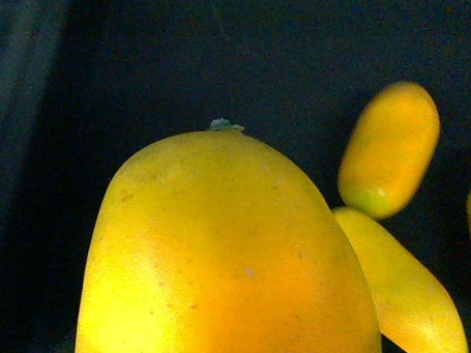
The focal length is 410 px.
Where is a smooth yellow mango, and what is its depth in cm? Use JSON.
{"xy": [228, 313], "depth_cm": 6.4}
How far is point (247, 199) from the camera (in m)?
0.07
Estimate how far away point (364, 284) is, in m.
0.08
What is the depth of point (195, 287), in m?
0.07
